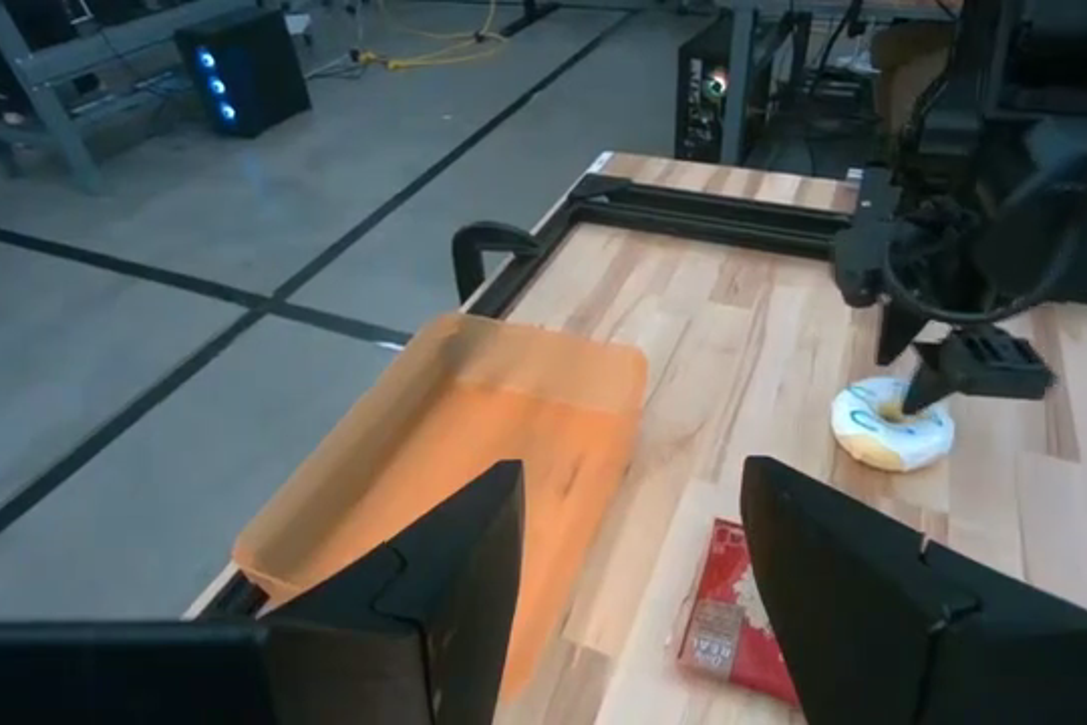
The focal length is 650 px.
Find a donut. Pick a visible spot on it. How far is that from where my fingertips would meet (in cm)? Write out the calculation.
Where the fingertips would meet: at (642, 483), depth ≈ 11.0 cm
Donut: at (892, 442), depth ≈ 46.1 cm
Ahead = object depth − fingertip depth = 46.1 − 11.0 = 35.1 cm
Right of the fingertips ≈ 21.1 cm
Down from the fingertips ≈ 3.3 cm
Straight-line distance = √(ahead² + right² + down²) = √(35.1² + 21.1² + 3.3²) = 41.1 cm
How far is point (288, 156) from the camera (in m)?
3.065
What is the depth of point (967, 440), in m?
0.494
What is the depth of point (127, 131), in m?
3.373
